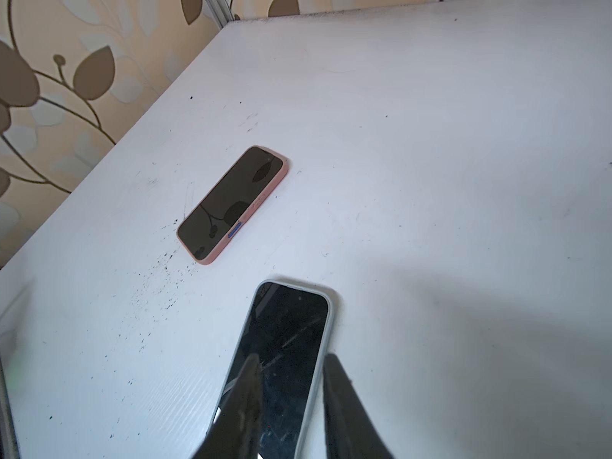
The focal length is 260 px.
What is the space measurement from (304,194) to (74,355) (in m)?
0.319

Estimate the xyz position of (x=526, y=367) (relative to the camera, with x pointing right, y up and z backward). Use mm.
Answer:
(135, -79, -168)

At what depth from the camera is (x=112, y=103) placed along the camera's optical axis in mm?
536

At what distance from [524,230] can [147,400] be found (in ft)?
1.136

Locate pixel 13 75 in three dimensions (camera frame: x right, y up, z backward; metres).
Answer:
(-0.509, 0.251, -0.414)

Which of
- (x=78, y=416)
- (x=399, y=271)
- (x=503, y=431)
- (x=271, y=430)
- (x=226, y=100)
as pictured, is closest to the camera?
(x=503, y=431)

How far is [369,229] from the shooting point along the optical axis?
24.2 cm

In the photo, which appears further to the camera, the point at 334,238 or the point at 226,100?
the point at 226,100

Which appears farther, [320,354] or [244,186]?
[244,186]

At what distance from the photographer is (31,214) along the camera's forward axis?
0.493 m

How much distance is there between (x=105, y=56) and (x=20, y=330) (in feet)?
1.619

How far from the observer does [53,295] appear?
349 mm

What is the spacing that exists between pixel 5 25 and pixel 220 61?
34.3cm

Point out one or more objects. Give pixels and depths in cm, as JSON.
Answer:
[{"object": "pink-cased phone", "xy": [233, 199], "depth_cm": 30.4}, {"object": "pale-cased phone", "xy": [288, 318], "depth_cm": 21.7}]

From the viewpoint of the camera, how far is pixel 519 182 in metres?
0.219

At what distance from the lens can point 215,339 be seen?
24.1 centimetres

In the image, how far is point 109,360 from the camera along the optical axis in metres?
0.269

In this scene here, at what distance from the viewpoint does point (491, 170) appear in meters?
0.231
